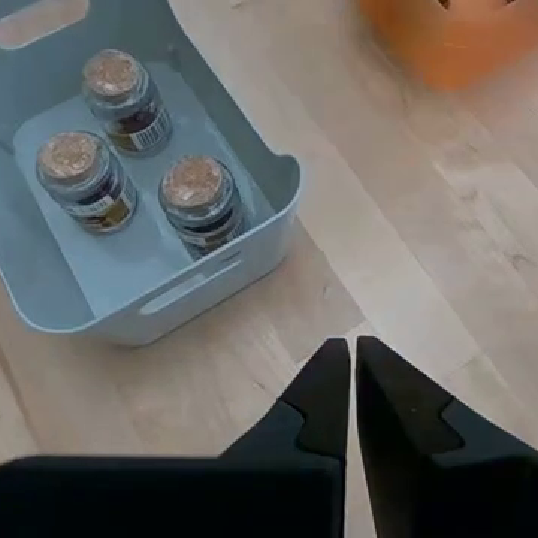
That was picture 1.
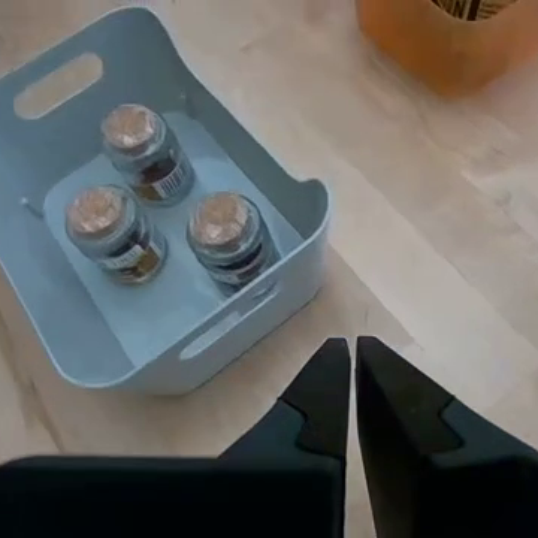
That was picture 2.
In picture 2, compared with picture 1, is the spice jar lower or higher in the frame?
Lower
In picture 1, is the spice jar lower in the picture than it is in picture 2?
No
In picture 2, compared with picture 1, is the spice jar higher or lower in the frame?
Lower
